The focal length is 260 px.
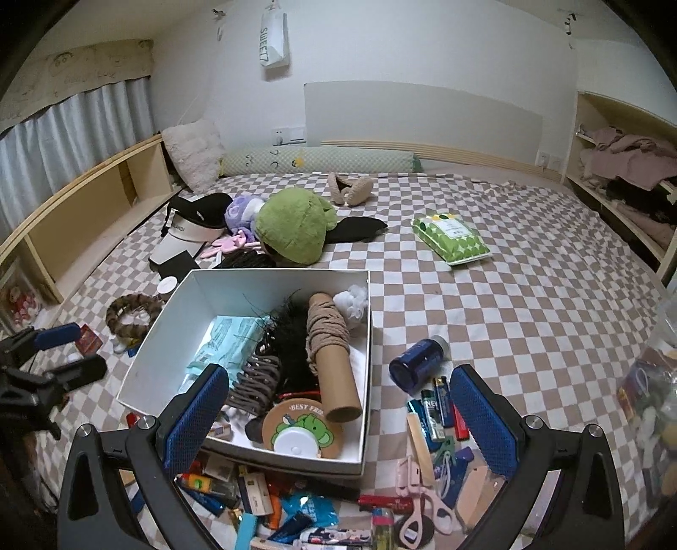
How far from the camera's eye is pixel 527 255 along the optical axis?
58.2 centimetres

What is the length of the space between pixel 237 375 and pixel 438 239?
0.503 metres

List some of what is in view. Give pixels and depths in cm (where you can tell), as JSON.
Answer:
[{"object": "wipes pack", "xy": [450, 238], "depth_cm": 55.3}, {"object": "white tape measure", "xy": [295, 444], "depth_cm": 26.3}, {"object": "blue bottle", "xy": [418, 363], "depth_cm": 34.4}, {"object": "white box", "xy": [363, 363]}]

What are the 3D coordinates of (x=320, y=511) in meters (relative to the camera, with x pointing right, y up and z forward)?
(-0.024, -0.265, 0.230)

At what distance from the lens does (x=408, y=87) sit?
2.866 ft

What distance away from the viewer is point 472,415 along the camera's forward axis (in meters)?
0.087

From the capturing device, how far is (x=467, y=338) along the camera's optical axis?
16.75 inches

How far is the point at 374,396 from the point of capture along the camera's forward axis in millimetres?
358

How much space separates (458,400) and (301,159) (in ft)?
3.820

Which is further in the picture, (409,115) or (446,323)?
(409,115)

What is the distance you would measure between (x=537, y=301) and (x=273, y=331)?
1.796 feet

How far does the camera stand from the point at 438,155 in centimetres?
107.8

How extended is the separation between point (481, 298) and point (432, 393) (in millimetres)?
250

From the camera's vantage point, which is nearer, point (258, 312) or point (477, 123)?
point (258, 312)

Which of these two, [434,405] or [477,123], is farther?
[477,123]

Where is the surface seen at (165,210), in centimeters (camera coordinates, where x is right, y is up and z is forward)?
(-71.7, 32.8, 85.3)

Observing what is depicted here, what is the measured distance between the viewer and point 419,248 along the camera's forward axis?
622mm

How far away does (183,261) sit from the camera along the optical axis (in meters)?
0.561
